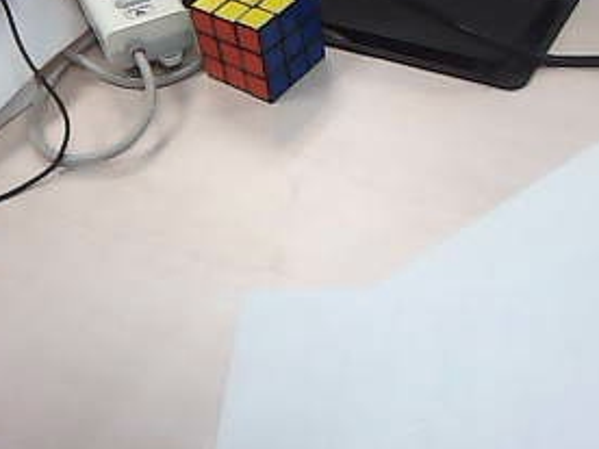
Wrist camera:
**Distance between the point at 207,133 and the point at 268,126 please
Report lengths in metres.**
~0.038 metres

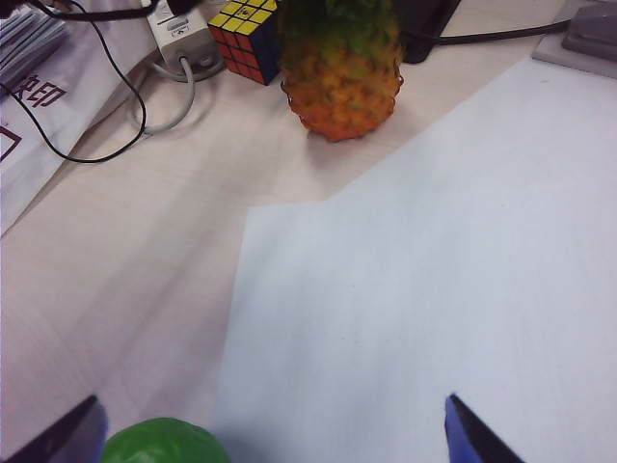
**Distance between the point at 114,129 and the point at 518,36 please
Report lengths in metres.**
~0.414 metres

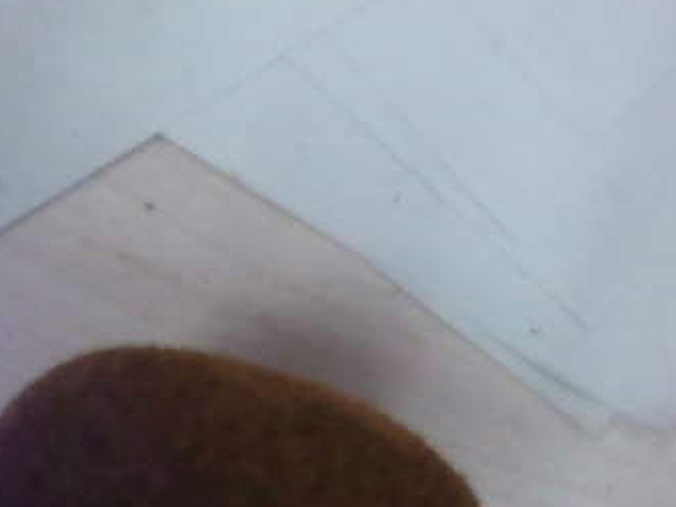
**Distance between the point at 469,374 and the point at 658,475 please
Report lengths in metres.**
~0.035 metres

